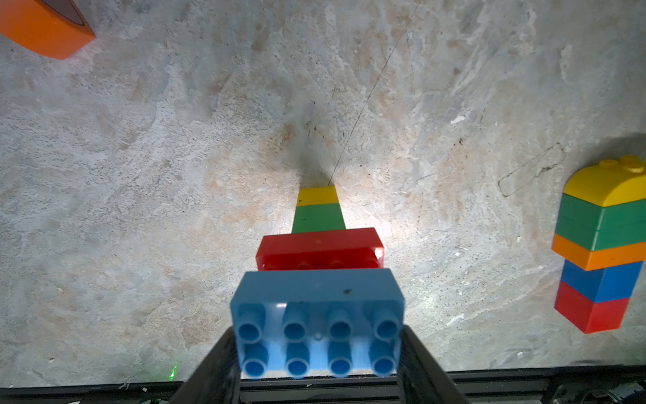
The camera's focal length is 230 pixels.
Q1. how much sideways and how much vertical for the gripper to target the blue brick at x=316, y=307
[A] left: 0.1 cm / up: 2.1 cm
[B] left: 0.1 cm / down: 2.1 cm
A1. [A] left: 0.1 cm / up: 2.1 cm

